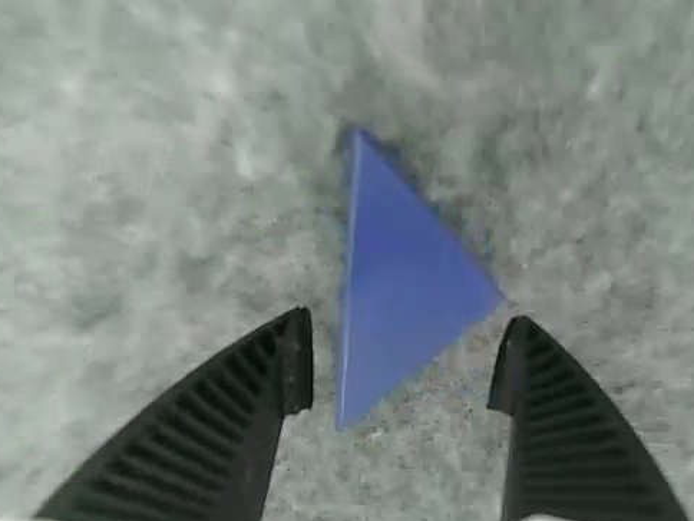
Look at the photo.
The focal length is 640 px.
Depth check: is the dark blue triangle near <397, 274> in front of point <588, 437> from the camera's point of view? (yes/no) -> No
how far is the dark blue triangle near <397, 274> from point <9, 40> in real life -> Looks like 9.6 cm.
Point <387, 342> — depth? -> Somewhere near 14.5 cm.
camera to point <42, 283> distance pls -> Estimated at 15.0 cm.
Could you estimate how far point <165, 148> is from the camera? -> Around 14.1 cm.
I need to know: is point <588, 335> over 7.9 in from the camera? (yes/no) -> No
